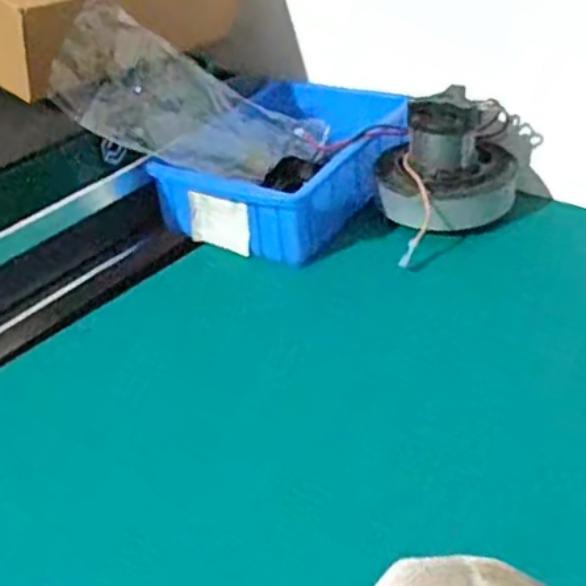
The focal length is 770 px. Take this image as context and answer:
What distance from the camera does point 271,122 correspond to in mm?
813

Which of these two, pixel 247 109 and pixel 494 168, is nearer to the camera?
pixel 494 168

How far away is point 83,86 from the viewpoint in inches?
26.12

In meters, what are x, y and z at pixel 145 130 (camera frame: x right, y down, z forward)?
(-0.137, -0.151, 0.705)

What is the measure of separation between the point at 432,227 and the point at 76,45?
0.352 meters

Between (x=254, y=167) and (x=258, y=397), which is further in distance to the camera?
(x=254, y=167)

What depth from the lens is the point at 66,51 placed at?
65.7cm

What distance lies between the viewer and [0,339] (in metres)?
0.649

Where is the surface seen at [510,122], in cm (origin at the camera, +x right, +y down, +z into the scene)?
(20.3, -15.9, 72.1)

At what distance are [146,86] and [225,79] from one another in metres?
0.101

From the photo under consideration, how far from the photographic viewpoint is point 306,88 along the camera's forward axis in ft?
2.790

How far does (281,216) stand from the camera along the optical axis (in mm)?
651

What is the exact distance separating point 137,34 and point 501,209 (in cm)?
36.8

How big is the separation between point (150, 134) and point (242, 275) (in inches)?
6.26

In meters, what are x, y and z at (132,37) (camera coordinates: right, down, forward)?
(-0.146, -0.232, 0.686)

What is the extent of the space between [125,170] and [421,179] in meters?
0.267

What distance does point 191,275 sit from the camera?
67.9 cm

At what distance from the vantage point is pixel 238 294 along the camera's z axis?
2.285 ft

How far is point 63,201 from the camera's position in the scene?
0.658m

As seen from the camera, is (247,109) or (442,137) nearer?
(442,137)

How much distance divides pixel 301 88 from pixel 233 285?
27.6 centimetres
